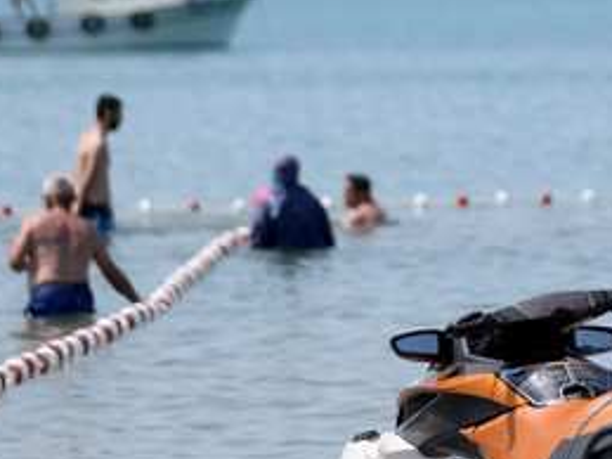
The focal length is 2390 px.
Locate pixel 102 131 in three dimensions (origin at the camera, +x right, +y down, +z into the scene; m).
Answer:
(-1.87, -0.90, 22.26)

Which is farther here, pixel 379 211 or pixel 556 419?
pixel 379 211

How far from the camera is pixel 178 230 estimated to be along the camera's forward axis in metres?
26.9

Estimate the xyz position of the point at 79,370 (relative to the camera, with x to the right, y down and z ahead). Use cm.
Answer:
(-154, 96, 1639)

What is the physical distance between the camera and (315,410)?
48.0 feet

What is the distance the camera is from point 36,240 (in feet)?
58.1

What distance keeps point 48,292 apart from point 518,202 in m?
14.0

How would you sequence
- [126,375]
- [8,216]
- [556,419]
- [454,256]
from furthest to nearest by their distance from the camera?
[8,216], [454,256], [126,375], [556,419]

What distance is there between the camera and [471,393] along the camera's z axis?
9.31 meters

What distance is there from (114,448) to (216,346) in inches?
166

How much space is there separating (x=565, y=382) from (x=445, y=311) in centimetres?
1066

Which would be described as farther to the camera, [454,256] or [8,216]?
[8,216]

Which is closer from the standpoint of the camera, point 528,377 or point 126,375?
point 528,377

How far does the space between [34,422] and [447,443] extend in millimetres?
5367

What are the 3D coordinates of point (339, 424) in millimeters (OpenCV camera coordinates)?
(194, 1150, 14104)

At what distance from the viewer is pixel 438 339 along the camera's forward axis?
31.2 feet

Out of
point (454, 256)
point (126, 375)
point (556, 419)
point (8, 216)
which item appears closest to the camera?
point (556, 419)

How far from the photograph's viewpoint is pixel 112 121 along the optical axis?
22.3 metres

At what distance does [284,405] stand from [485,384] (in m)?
5.72

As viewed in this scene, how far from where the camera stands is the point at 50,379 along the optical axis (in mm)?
15955

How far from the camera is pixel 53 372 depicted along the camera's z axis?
16278 millimetres

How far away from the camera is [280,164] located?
23021mm

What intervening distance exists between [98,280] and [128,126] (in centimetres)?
3603
